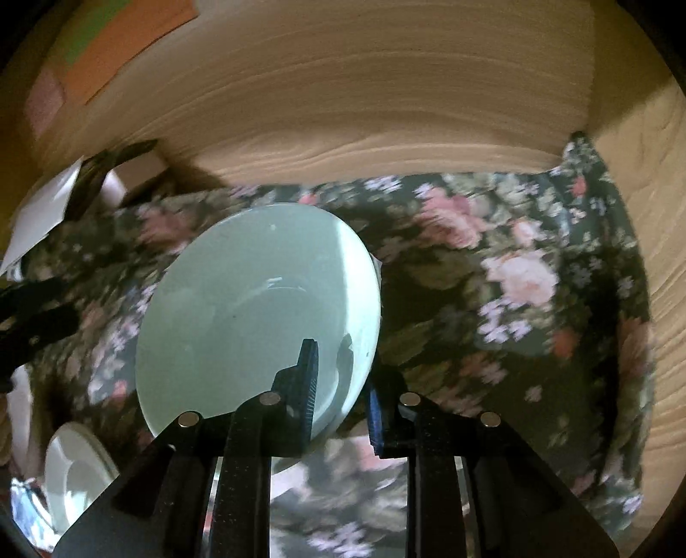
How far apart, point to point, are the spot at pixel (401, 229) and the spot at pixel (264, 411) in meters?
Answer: 0.170
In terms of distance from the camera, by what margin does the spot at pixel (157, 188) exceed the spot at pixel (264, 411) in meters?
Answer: 0.151
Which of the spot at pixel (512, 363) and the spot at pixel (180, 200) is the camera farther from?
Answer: spot at pixel (180, 200)
